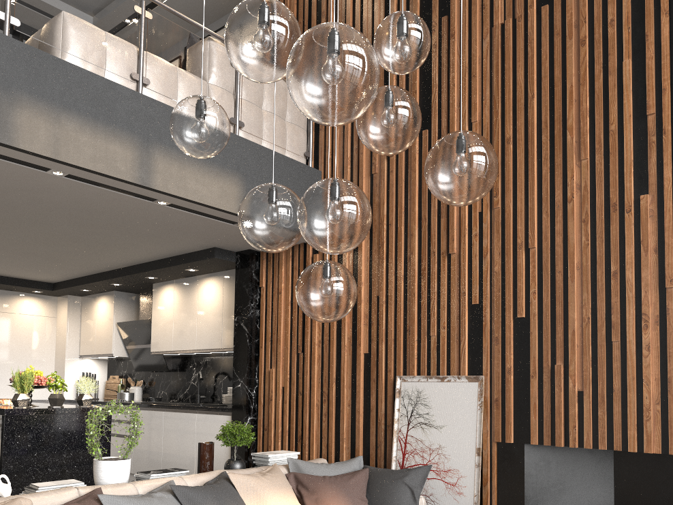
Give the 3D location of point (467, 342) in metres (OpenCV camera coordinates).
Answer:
(0.93, 0.64, 4.19)

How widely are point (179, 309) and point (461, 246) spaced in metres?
3.54

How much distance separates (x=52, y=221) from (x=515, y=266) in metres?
3.58

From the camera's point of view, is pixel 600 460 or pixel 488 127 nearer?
pixel 600 460

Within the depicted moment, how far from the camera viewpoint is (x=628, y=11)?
3940 millimetres

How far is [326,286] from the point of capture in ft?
7.20

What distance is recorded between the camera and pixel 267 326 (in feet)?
18.2

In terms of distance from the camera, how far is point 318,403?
497cm

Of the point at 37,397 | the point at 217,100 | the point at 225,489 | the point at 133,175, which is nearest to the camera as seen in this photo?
the point at 225,489

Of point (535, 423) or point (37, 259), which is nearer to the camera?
point (535, 423)

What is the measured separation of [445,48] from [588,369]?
2630mm

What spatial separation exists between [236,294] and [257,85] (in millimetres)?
1856

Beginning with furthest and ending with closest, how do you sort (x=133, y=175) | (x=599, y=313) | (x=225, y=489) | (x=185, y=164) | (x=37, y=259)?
(x=37, y=259)
(x=185, y=164)
(x=133, y=175)
(x=599, y=313)
(x=225, y=489)

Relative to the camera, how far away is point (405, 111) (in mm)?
2175

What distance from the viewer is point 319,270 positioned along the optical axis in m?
2.23

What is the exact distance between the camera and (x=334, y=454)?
4767 millimetres

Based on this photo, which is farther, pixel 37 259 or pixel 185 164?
pixel 37 259

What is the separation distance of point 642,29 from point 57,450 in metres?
5.20

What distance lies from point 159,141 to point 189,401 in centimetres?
375

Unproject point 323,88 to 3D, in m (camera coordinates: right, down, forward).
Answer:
(-0.03, -0.38, 1.49)

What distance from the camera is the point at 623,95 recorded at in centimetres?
383

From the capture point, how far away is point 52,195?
166 inches

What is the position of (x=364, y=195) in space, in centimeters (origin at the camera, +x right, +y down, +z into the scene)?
(9, -17, 190)
